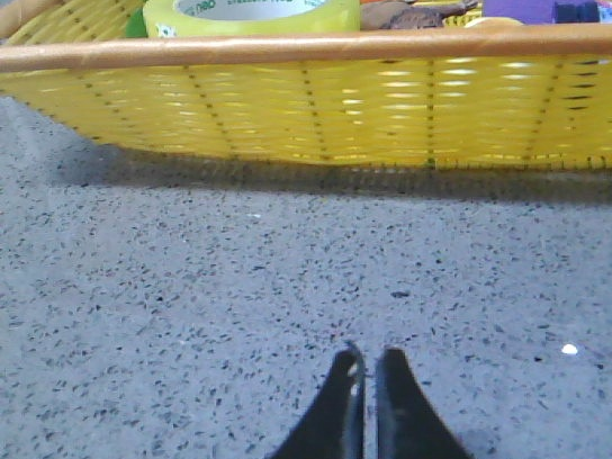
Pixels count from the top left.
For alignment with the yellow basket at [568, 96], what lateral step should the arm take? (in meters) 0.073 m right.
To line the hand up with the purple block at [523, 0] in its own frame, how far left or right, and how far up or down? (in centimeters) 9.2 cm right, 8.7 cm up.
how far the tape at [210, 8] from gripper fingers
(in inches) 10.7 in.
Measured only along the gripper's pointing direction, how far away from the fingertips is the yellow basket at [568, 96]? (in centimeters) 10.2 cm.
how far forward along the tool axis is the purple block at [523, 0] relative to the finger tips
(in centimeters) 23.8 cm.
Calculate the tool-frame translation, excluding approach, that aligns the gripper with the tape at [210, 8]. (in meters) 0.084 m left, 0.083 m up.
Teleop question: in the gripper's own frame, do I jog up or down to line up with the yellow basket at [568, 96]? Up.
